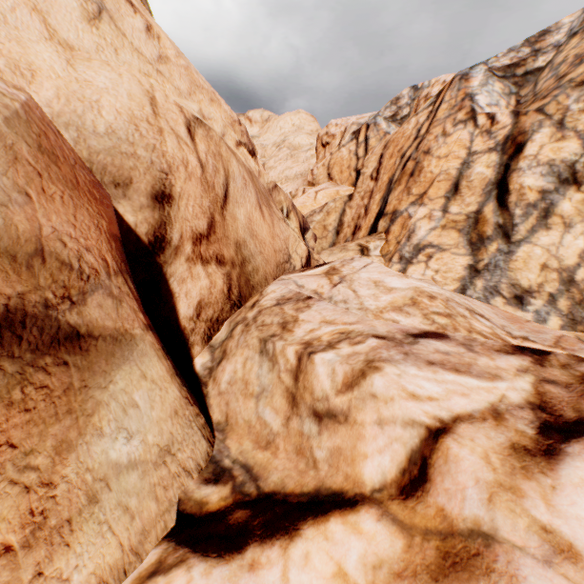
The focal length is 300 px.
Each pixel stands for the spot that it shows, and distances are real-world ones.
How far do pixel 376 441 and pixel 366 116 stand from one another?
3659 cm

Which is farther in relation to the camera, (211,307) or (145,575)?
(211,307)

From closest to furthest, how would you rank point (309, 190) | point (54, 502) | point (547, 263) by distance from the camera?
point (54, 502) → point (547, 263) → point (309, 190)

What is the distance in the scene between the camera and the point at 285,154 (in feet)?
131

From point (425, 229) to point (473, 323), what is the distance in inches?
335

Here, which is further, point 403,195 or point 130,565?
point 403,195

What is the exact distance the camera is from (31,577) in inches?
88.3

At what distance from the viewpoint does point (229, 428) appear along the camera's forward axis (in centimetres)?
410

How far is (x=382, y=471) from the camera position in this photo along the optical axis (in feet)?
8.58

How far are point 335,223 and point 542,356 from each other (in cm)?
2079

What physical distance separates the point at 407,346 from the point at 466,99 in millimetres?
14978

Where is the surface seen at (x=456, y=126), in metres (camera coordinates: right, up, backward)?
(7.19, 7.25, -13.29)

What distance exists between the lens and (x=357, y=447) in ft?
9.35

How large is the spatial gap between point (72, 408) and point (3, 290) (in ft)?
4.04

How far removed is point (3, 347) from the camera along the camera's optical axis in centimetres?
254

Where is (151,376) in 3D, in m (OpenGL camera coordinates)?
(-1.67, -1.00, -3.60)

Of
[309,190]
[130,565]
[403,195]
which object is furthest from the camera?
[309,190]

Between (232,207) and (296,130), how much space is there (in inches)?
1775

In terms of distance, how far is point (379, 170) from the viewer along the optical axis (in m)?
20.2

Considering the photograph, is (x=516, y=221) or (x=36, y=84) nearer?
(x=36, y=84)

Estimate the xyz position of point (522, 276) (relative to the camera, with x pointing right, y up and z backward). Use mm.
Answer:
(7730, 521, -10285)

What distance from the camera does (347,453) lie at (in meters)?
2.92

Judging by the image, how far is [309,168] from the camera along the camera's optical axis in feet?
123
